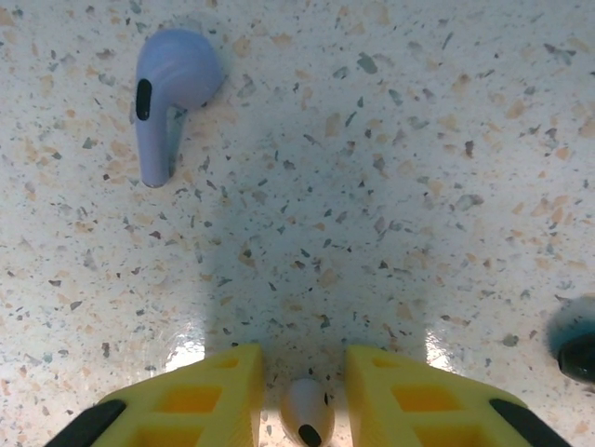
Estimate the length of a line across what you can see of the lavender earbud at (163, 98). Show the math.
Real size: about 2.6 cm
Endpoints: (137, 145), (200, 34)
Size in the image = sqrt((200 - 137)^2 + (145 - 34)^2) = 128 px
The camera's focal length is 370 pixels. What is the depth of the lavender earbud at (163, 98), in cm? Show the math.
Depth = focal length * real size / size in the image = 370 * 2.6 / 128 = 7.5 cm
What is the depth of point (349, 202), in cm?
8.5
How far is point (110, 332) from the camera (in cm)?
9.5
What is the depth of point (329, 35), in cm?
7.8
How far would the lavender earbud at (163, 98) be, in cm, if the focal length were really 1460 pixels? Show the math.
Depth = focal length * real size / size in the image = 1460 * 2.6 / 128 = 29.7 cm
